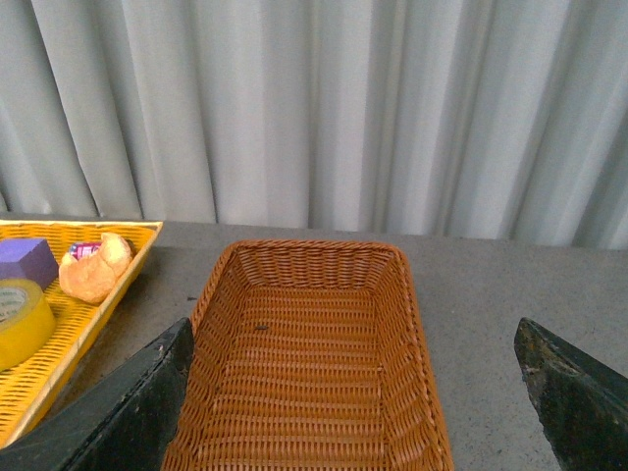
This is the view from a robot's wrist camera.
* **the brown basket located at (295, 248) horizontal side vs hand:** Left
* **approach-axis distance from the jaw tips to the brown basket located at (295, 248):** 377 mm
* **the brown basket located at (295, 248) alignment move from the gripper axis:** Left by 35 mm; down by 206 mm
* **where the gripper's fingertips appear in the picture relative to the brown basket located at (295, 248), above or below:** Below
